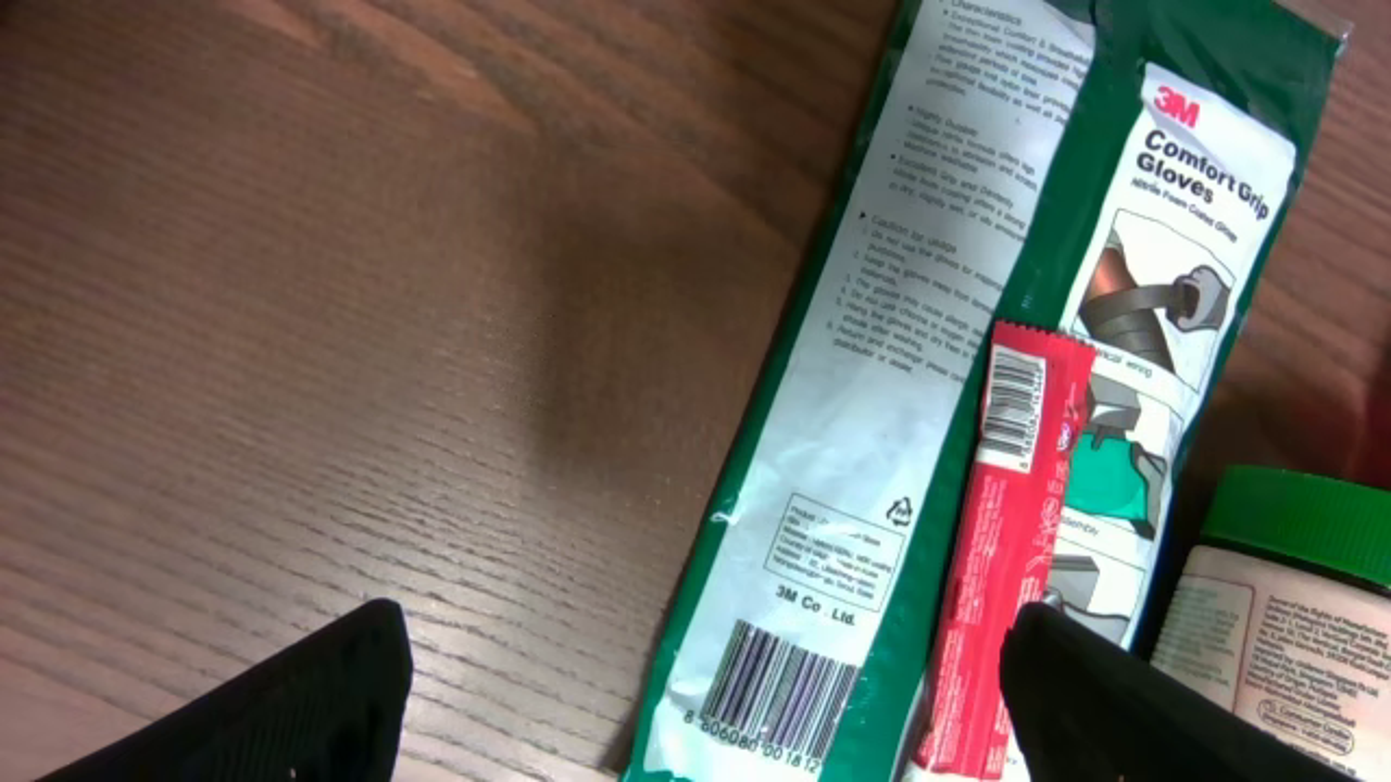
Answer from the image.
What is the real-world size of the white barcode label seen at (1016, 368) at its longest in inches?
My estimate is 1.3 inches.

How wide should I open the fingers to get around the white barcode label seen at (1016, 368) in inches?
I'd estimate 0.6 inches.

